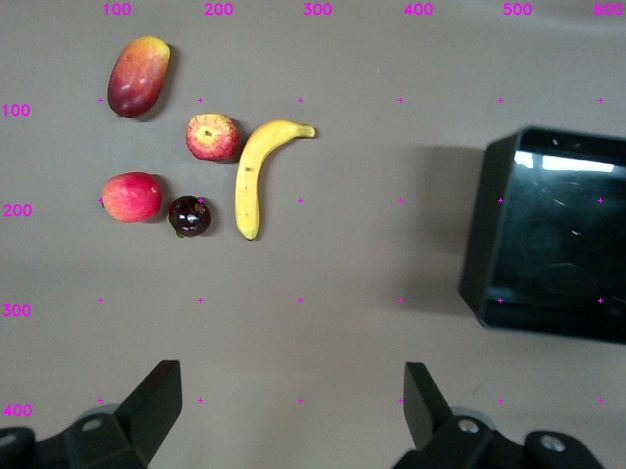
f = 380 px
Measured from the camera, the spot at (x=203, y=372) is 62.9 cm away.
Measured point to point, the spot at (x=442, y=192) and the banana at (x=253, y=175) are 28.5 cm apart.
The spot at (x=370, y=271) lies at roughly 59.5 cm from the camera.
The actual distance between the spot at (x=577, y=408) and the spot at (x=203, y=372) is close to 61.6 cm.
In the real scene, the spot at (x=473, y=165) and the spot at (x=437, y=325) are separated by 25.5 cm, point to point.
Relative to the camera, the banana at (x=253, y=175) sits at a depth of 54.5 cm.
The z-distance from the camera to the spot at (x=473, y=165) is 56.5 cm.
